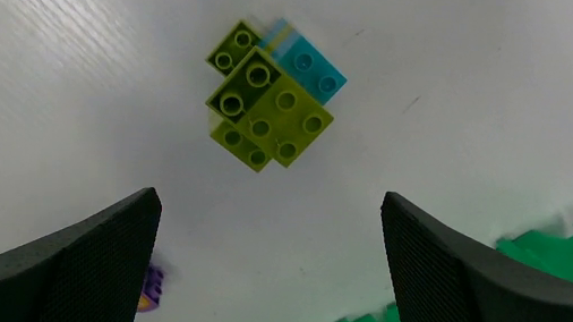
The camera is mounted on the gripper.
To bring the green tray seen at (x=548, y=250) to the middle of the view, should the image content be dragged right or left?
left

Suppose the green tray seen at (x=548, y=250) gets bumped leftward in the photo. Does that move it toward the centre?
yes

